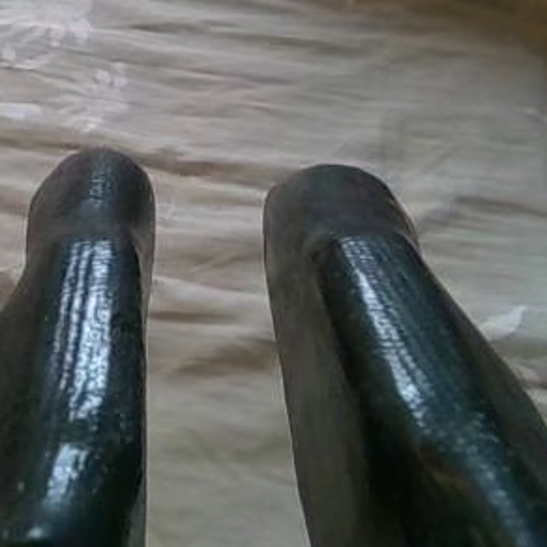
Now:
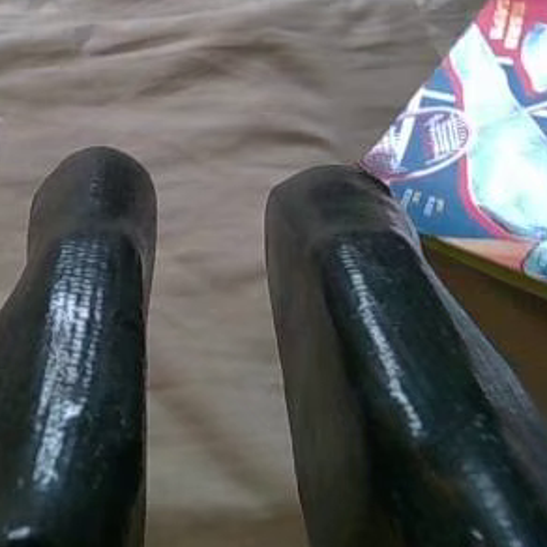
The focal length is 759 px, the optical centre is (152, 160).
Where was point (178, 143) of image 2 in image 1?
[205, 434]
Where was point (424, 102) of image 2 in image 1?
hidden
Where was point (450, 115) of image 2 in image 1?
hidden
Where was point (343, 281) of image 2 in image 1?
on the gripper
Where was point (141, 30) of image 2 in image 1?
[197, 297]
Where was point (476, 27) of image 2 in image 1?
hidden
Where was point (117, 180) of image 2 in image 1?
on the gripper
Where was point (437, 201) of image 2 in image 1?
out of view
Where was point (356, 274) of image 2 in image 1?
on the gripper
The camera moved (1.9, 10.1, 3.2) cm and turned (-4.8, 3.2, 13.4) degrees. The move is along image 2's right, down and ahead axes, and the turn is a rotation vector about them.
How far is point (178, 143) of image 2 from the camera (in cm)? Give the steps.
Same point in image 1: (205, 434)
Lens distortion: small
Corrected for the turn = (205, 434) rotated by (4.8, -3.2, -13.4) degrees = (215, 349)
Disparity in y = 349 - 143 = 206 px
Pixels from centre = 349 - 160 = 189 px
Depth = (focal length * move down - pixels from centre * move ahead) / disparity = (759 * 10.1 - 189 * 3.2) / 206 = (7665.9 - 604.8) / 206 = 7061.1 / 206 = 34.3 cm
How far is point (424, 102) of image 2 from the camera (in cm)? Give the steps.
Same point in image 1: hidden, so can't triangulate
Depth ~ 32.2 cm
